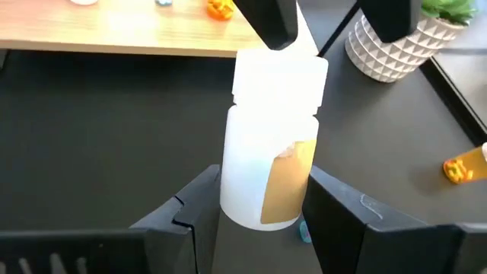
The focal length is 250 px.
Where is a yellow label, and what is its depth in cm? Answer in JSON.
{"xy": [293, 162], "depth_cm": 8.2}
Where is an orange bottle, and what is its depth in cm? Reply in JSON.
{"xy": [222, 15], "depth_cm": 33.0}
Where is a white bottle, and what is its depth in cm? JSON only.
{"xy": [279, 78], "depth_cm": 7.5}
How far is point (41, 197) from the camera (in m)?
0.231
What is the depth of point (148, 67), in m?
0.332
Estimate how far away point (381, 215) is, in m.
0.063
